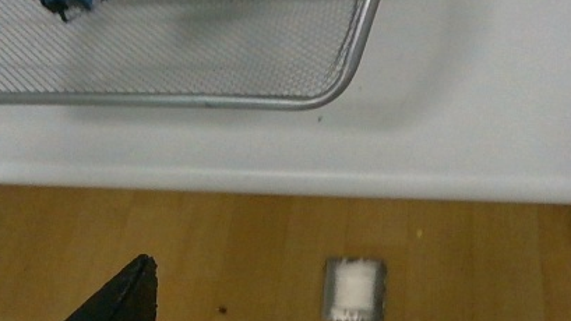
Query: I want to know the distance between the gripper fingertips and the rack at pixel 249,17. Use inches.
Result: roughly 12.2 inches
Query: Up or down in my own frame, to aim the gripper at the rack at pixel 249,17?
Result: down
